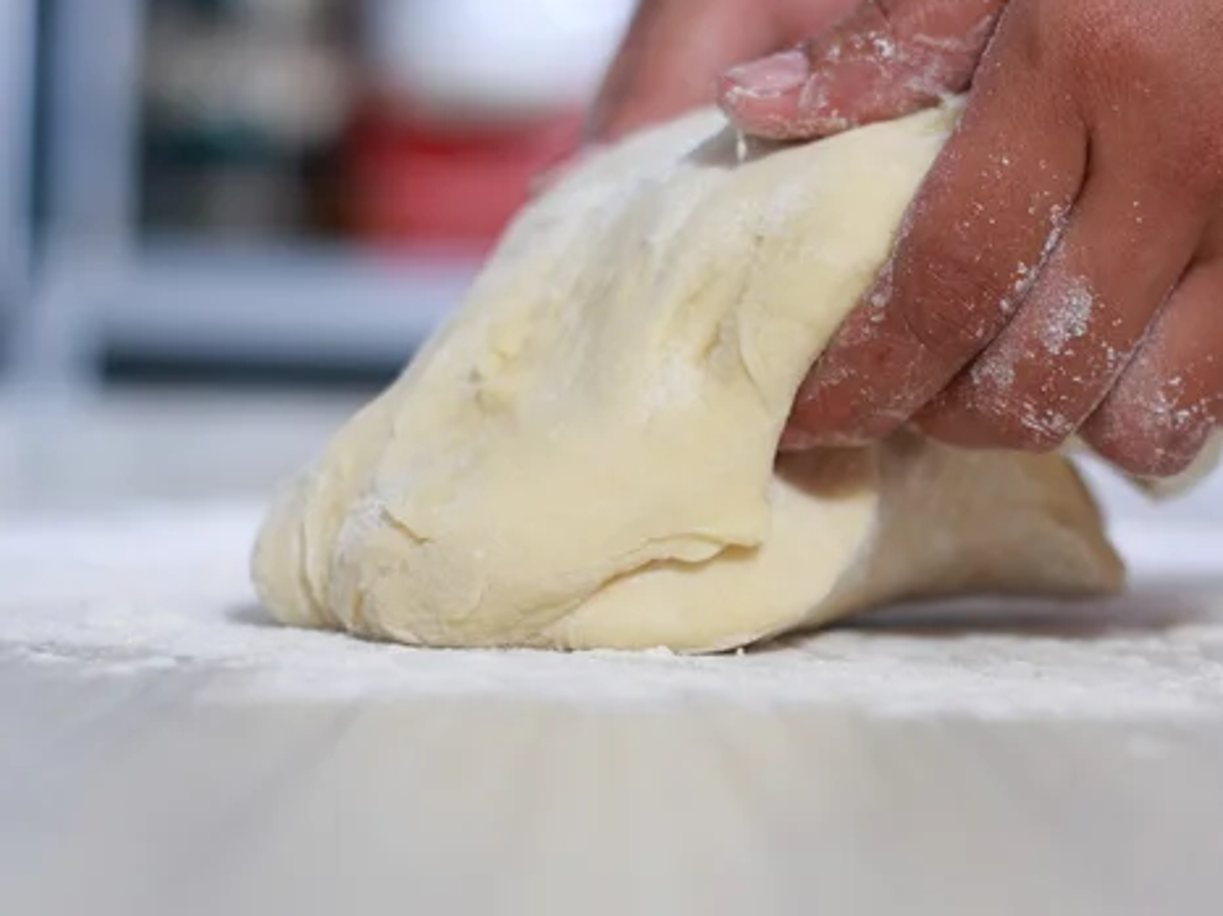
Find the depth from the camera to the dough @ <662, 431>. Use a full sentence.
From the viewpoint of this photo, the dough @ <662, 431> is 0.49 metres away.

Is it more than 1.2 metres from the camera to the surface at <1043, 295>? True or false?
false

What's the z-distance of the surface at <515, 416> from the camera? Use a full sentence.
The camera is separated from the surface at <515, 416> by 0.50 metres.

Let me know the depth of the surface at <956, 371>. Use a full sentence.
From the viewpoint of this photo, the surface at <956, 371> is 0.49 metres away.

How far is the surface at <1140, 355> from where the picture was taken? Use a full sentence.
The surface at <1140, 355> lies at roughly 0.49 metres from the camera.

